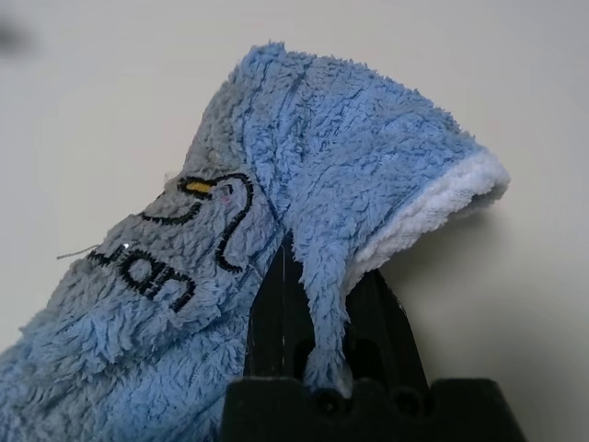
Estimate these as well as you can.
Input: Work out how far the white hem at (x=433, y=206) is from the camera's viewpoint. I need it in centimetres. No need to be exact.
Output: About 9 cm.
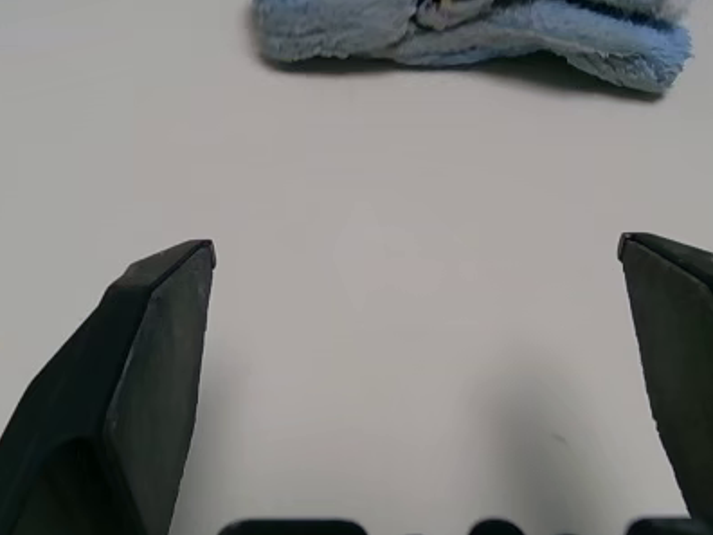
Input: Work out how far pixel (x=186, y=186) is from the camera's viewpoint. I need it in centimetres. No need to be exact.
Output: About 24 cm.
